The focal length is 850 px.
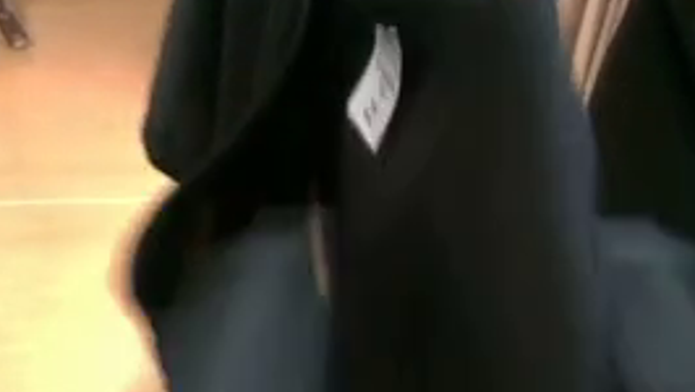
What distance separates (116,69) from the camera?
2.10 m

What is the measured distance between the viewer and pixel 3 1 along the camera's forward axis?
2.23m

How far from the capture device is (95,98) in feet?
6.55

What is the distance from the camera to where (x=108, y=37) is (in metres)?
2.21

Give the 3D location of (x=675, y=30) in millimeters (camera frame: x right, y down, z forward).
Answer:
(180, -91, 468)

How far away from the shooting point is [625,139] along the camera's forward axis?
523 millimetres

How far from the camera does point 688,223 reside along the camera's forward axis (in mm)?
513

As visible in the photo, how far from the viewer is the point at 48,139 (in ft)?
6.13

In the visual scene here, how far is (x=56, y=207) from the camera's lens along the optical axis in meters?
1.69

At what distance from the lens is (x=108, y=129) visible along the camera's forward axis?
1.91 m
